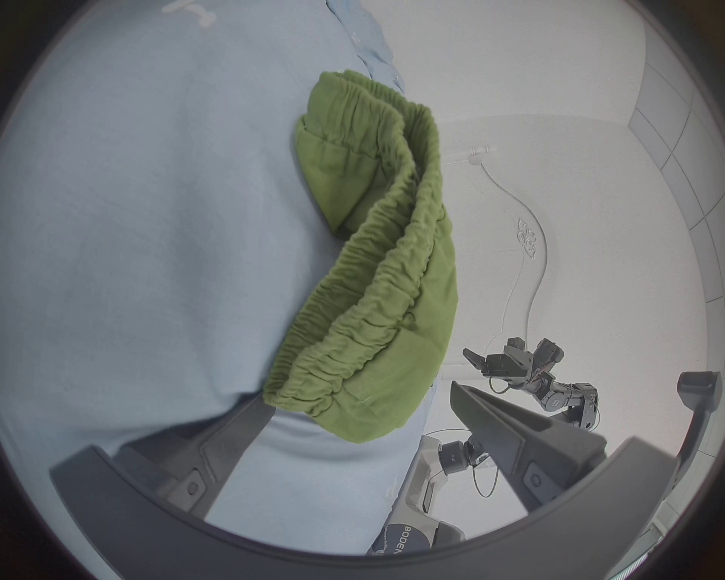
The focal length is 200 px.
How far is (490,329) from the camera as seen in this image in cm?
82.4

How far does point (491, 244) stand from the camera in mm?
886

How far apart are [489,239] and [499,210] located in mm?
198

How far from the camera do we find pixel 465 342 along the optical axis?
861 millimetres

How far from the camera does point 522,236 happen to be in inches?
32.26

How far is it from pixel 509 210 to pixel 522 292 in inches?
17.92

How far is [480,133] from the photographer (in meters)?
1.093

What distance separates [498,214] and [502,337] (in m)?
0.651

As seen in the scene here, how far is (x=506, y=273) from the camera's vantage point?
83.1 cm

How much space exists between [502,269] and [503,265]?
0.076 ft

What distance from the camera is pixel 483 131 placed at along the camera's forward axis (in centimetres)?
108.7

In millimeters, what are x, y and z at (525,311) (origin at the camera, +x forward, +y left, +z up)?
(763, -785, -101)

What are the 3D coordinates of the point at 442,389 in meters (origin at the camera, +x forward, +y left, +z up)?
(0.841, -0.391, -0.478)

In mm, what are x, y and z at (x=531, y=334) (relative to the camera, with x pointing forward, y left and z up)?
(729, -801, -210)

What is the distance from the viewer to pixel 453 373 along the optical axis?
848 millimetres

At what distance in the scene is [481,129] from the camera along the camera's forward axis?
1.103 meters
